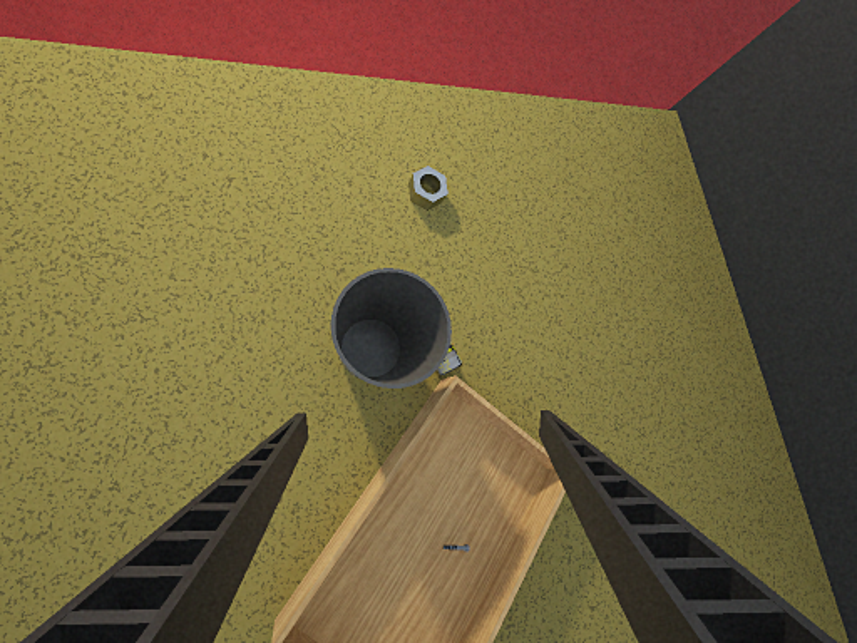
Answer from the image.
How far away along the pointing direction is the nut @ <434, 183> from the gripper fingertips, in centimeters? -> 31.3cm.
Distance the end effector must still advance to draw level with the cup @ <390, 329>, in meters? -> 0.222m.
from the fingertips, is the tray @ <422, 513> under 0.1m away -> No.
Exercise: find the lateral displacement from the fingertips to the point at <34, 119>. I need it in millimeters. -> 344mm to the left.
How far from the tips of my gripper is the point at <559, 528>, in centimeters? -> 32.1cm.
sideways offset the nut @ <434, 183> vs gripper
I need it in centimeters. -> 1.3cm to the right.
